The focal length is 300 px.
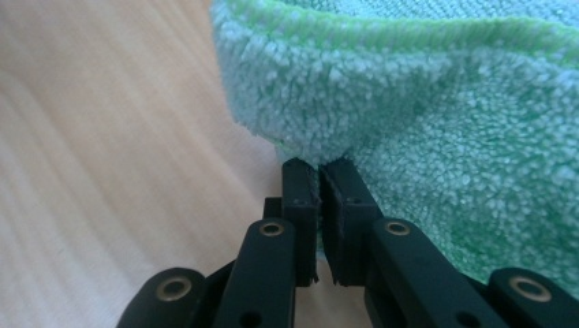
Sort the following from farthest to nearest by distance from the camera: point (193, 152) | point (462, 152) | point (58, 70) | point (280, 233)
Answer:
point (58, 70) → point (193, 152) → point (462, 152) → point (280, 233)

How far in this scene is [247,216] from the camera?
4.54 inches

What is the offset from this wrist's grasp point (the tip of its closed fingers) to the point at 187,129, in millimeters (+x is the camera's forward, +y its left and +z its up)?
(22, 55, 22)

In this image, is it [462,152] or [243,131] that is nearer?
[462,152]

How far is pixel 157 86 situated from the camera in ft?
0.477

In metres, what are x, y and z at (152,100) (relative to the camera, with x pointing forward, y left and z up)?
(0.142, 0.066, 0.030)

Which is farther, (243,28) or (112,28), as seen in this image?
(112,28)

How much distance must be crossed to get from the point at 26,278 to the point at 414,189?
0.492 ft

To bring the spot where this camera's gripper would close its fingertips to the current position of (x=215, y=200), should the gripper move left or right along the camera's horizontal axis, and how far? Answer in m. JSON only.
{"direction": "left", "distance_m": 0.039}

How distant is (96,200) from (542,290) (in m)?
0.148

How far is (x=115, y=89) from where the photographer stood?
0.485ft

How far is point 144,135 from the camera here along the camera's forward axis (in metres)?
0.135

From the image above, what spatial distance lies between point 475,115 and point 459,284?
58mm

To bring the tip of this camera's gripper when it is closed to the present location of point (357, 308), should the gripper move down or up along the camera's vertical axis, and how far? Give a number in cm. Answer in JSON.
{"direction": "down", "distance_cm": 4.1}

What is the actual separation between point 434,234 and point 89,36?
19.7cm

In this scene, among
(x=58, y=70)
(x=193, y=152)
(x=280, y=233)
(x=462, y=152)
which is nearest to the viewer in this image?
(x=280, y=233)

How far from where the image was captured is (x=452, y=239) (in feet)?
0.298

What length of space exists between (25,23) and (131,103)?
102mm

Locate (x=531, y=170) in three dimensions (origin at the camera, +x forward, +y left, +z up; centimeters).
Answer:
(8.3, -6.8, -0.2)

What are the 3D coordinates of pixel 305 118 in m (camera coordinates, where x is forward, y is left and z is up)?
(0.088, -0.005, 0.013)

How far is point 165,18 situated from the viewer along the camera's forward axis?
0.163 metres

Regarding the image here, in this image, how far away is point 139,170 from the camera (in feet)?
0.423

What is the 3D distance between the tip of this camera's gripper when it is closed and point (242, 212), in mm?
30

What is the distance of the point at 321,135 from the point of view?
0.299ft

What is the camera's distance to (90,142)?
138 millimetres

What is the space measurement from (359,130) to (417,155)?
0.066 ft
